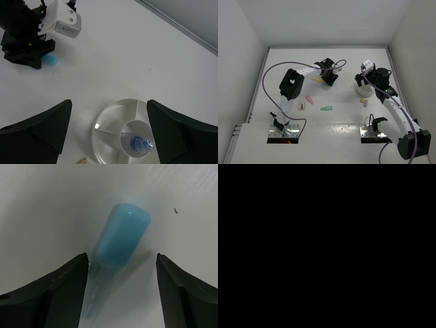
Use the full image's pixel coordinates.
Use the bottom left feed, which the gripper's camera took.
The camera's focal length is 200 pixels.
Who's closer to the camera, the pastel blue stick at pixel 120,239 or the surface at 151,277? pastel blue stick at pixel 120,239
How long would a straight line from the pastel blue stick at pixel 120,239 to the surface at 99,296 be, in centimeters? 5.3
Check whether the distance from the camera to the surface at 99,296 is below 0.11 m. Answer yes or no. No
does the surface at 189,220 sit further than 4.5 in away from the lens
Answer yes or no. Yes
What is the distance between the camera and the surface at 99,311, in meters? 0.176
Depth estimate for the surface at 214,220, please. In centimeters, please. 14.5
